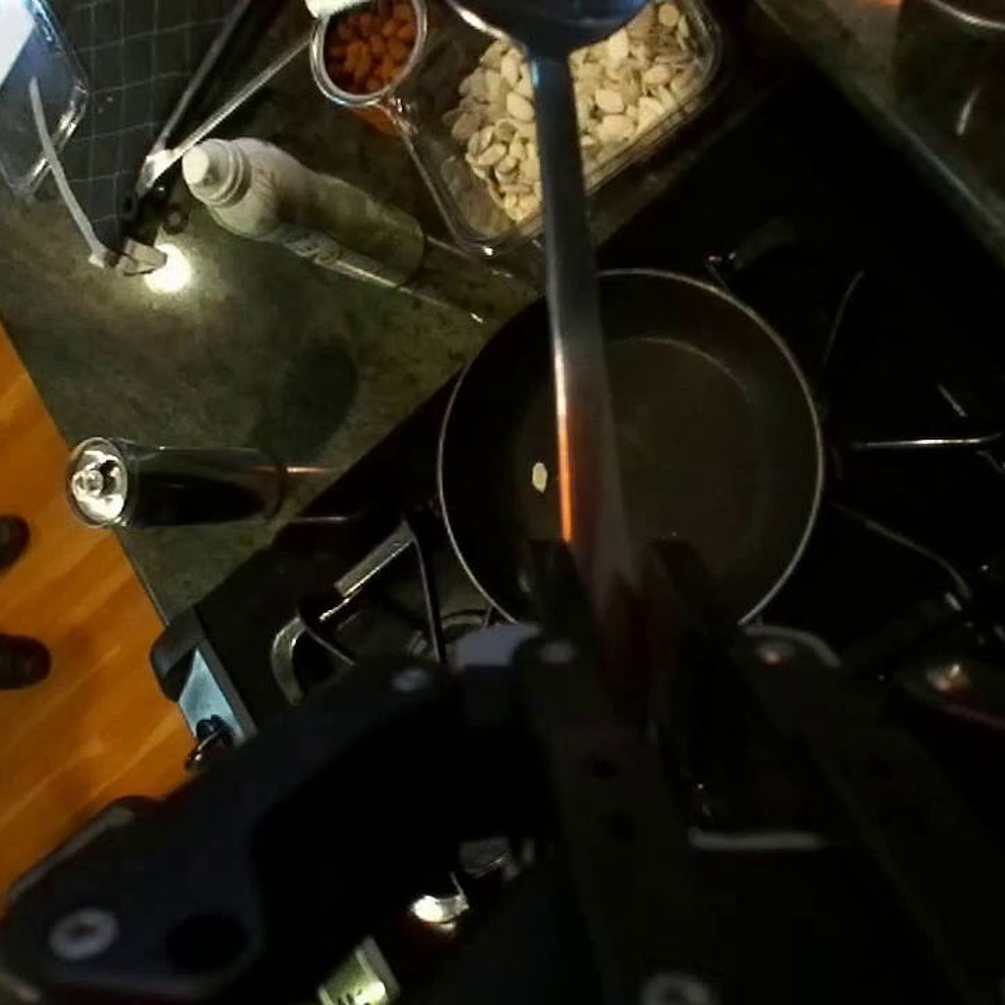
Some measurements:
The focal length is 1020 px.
Operator: In this image, is the grinder narrower than 10 centimetres? Write 1 for yes and 0 for no.
Robot: 1
Operator: From the camera's point of view, which is nearer: the spoon or the spray bottle?
Robot: The spoon
Operator: For this image, determine the depth of the black pan. In cm, please. A rough figure will do. Say it as you would aloud.
Robot: Fifty-four centimetres
Operator: Depth to the grinder, please. In cm, please. A rough figure will do. Say it as you would aloud.
Robot: Sixty-six centimetres
